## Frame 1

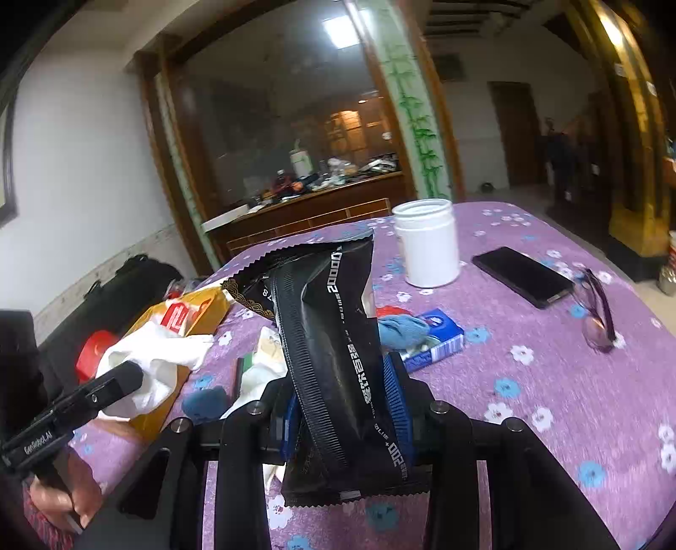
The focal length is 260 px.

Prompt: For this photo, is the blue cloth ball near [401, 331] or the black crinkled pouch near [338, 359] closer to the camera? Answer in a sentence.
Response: The nearer to the camera, of the blue cloth ball near [401, 331] and the black crinkled pouch near [338, 359], is the black crinkled pouch.

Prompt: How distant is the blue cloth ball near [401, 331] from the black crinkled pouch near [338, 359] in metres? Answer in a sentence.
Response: The black crinkled pouch near [338, 359] and the blue cloth ball near [401, 331] sit about 0.122 m from each other.

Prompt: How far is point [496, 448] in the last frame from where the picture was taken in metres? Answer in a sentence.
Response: Measured from the camera, point [496, 448] in the last frame is 0.064 m away.

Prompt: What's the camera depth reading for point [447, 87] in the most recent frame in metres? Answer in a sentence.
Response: The depth of point [447, 87] in the most recent frame is 3.165 m.

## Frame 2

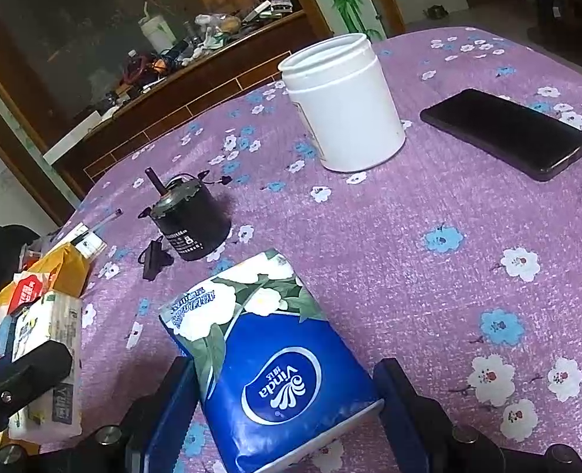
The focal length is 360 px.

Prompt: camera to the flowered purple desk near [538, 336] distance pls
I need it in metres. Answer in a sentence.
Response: The distance between the lens and the flowered purple desk near [538, 336] is 0.138 m.

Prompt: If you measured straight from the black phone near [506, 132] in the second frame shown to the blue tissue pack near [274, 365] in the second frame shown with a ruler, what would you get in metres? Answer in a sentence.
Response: The real-world distance between the black phone near [506, 132] in the second frame shown and the blue tissue pack near [274, 365] in the second frame shown is approximately 0.268 m.

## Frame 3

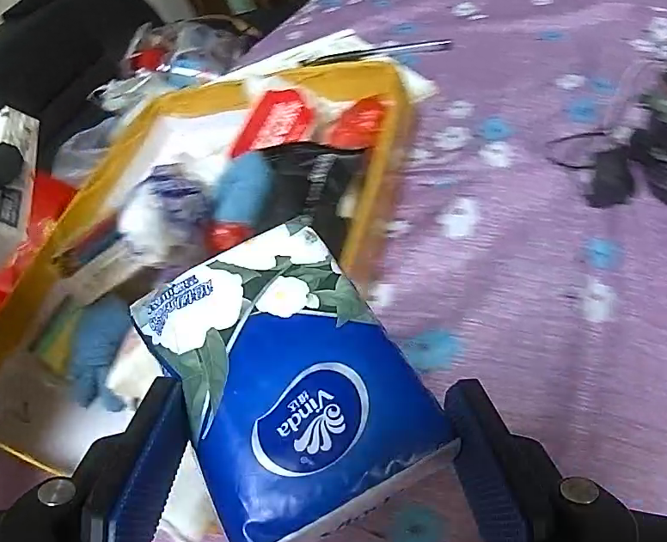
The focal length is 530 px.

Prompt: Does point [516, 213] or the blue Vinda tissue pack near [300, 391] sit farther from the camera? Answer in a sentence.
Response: For point [516, 213] versus the blue Vinda tissue pack near [300, 391], the deeper object is point [516, 213].

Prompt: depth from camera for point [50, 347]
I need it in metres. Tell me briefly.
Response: In camera coordinates, point [50, 347] has a depth of 0.299 m.

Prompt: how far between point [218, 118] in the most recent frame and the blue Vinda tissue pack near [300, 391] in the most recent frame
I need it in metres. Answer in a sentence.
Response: Taking depth into account, point [218, 118] in the most recent frame and the blue Vinda tissue pack near [300, 391] in the most recent frame are 0.371 m apart.

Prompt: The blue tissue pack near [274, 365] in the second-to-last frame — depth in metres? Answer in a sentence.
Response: The blue tissue pack near [274, 365] in the second-to-last frame is at a depth of 0.103 m.

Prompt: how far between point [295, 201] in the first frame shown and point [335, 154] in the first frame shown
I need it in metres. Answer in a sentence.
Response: From point [295, 201] in the first frame shown to point [335, 154] in the first frame shown it is 0.353 m.

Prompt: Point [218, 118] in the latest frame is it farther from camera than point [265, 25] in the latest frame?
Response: no

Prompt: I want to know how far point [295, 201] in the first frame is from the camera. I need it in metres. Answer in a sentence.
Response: Seen from the camera, point [295, 201] in the first frame lies at a depth of 1.256 m.

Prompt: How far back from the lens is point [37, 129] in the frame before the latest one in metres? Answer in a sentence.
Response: Looking through the camera, point [37, 129] in the frame before the latest one is about 1.260 m away.

